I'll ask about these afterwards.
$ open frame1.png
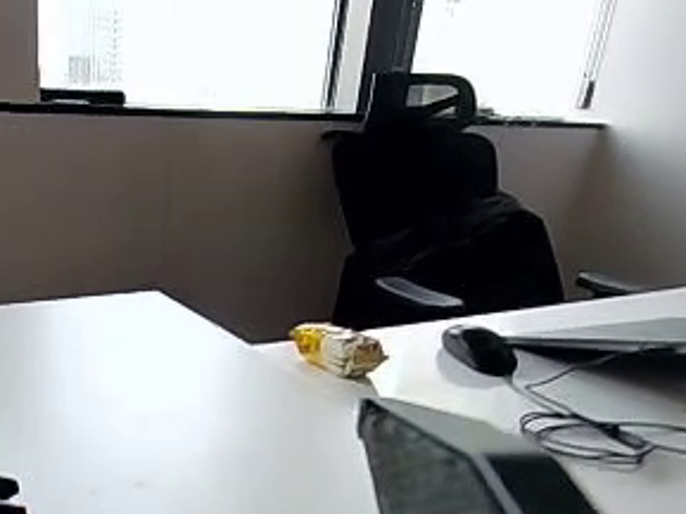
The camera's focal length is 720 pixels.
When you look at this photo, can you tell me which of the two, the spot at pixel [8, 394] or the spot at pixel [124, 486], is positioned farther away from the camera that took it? the spot at pixel [8, 394]
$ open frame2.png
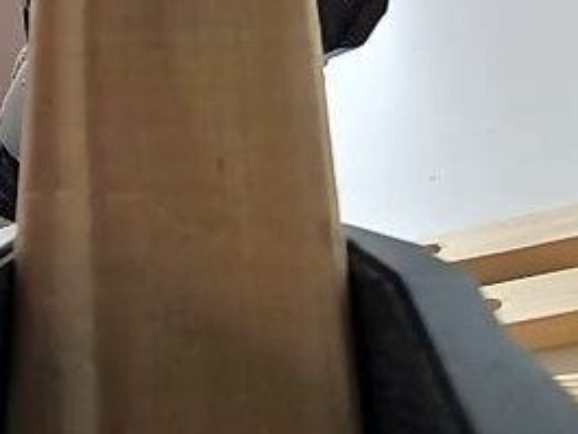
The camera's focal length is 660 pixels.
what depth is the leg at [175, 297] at 7.9 cm
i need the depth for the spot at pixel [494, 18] 69.2 cm
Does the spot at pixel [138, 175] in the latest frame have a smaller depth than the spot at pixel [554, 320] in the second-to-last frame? yes
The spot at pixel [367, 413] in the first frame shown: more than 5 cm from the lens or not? yes
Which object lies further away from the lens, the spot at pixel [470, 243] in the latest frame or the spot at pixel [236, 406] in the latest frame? the spot at pixel [470, 243] in the latest frame
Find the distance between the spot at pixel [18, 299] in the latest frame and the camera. 8.0 cm
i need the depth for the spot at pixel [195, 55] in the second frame 8.7 cm
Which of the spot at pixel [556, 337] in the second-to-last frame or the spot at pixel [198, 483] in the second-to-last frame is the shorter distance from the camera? the spot at pixel [198, 483] in the second-to-last frame
